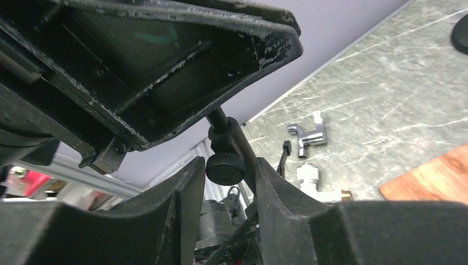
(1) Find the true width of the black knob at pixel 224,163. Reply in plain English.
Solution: For the black knob at pixel 224,163, the width is 2.1 cm.
